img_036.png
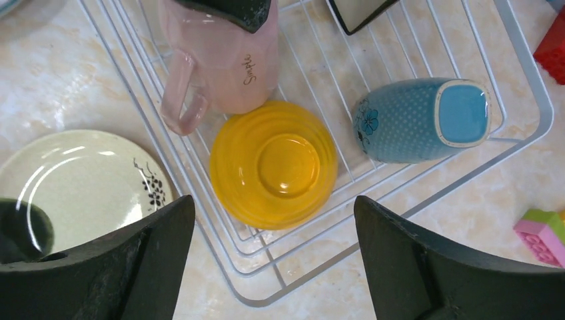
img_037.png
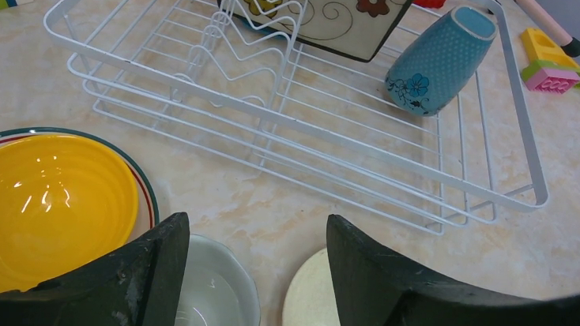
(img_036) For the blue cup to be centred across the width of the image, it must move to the left.
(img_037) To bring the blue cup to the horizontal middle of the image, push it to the left.
